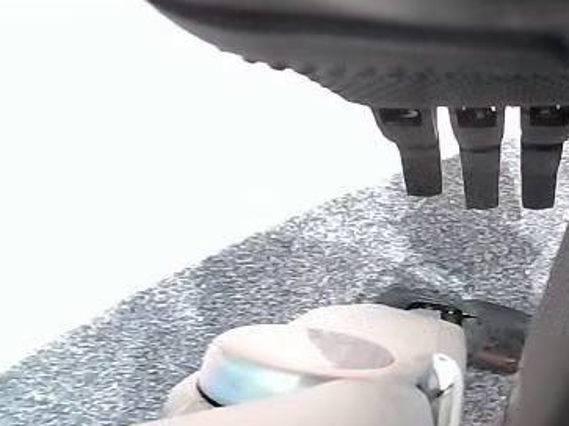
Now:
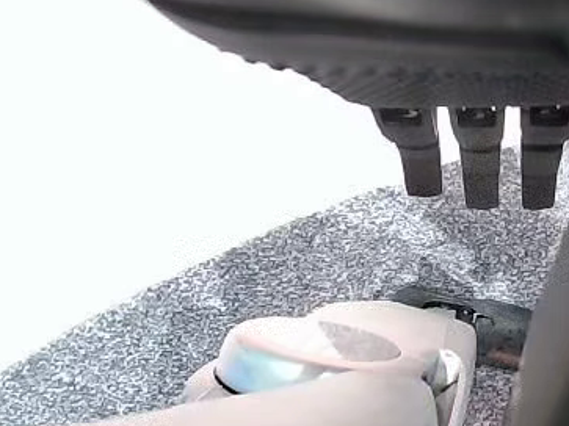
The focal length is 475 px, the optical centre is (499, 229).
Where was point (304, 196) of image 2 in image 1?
[282, 201]
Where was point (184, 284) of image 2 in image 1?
[158, 294]
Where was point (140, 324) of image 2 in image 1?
[114, 338]
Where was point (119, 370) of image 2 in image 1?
[94, 386]
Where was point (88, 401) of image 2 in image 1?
[62, 420]
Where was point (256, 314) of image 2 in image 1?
[235, 322]
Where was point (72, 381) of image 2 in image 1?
[45, 399]
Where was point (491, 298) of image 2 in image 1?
[477, 297]
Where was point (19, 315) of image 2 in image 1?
out of view
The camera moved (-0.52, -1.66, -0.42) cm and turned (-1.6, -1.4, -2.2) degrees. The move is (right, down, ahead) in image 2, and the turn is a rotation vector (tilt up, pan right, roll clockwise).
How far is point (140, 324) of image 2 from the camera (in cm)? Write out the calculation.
Match in image 1: (114, 338)
Lens distortion: small
Corrected for the turn = (114, 338) rotated by (1.6, 1.4, 2.2) degrees = (131, 308)
Shift in y = 308 - 324 = -16 px
Pixels from centre = 308 - 229 = 79 px
Depth = (focal length * move down - pixels from centre * move ahead) / shift = (475 * (-1.66) - 79 * (-0.42)) / (-16) = (-788.5 - (-33.18)) / (-16) = -755.32 / (-16) = 47.2 cm
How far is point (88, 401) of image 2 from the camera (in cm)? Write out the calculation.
Match in image 1: (62, 420)
Lens distortion: small
Corrected for the turn = (62, 420) rotated by (1.6, 1.4, 2.2) degrees = (81, 385)
Shift in y = 385 - 401 = -16 px
Pixels from centre = 385 - 229 = 156 px
Depth = (focal length * move down - pixels from centre * move ahead) / shift = (475 * (-1.66) - 156 * (-0.42)) / (-16) = (-788.5 - (-65.52)) / (-16) = -722.98 / (-16) = 45.2 cm
